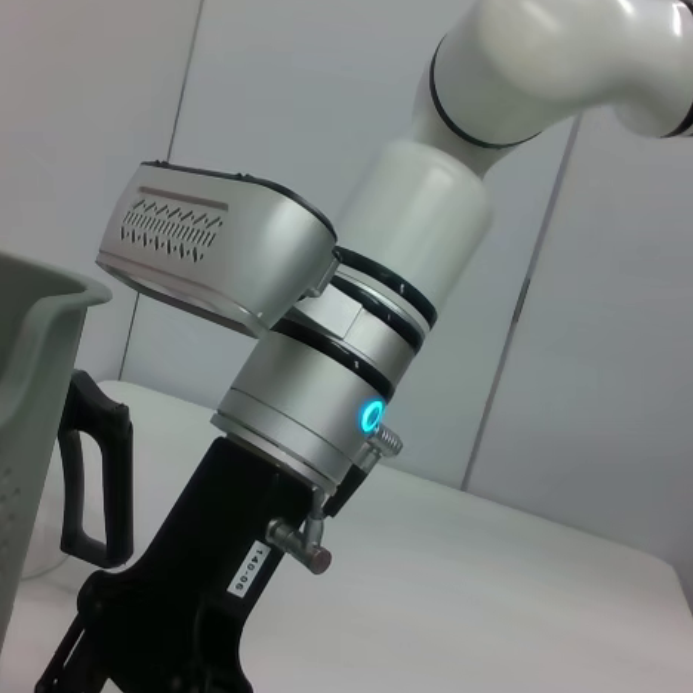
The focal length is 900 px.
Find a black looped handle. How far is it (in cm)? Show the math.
Position in the image: (91, 412)
Edges: (64, 469), (132, 469)
Size in pixels = 132 - 64 = 68 px
True size ~ 4.0 cm
Depth = focal length * true size / size in pixels = 900 * 4.0 / 68 = 52.9 cm
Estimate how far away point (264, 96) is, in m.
0.934
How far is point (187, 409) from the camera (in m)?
0.938
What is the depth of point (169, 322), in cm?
98.7
